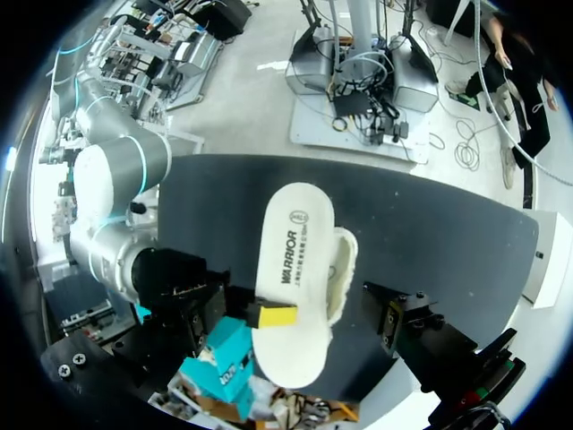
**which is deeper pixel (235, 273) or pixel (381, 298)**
pixel (235, 273)

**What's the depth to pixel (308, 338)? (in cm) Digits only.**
17.4

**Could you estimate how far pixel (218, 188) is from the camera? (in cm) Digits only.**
43.4

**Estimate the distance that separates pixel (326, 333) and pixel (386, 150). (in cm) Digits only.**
97.2

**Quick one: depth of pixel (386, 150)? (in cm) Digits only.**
87.0

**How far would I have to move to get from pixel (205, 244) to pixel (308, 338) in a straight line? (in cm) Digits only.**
38.9

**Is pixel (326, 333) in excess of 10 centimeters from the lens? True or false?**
true

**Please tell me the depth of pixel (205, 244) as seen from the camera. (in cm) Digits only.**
46.7

